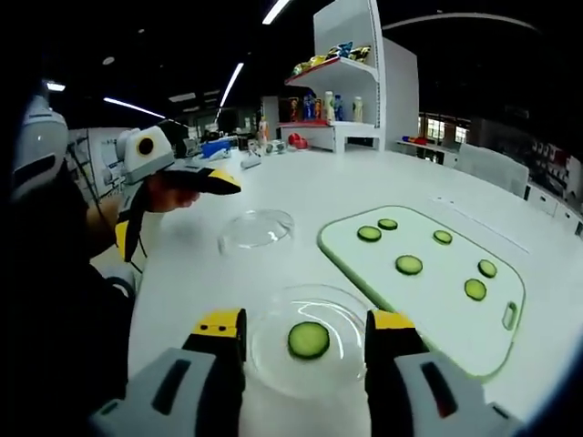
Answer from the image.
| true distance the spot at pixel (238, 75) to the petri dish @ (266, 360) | 601.3 centimetres |
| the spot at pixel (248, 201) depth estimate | 38.9 centimetres |
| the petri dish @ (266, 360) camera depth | 11.4 centimetres |
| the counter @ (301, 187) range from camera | 45.6 centimetres |
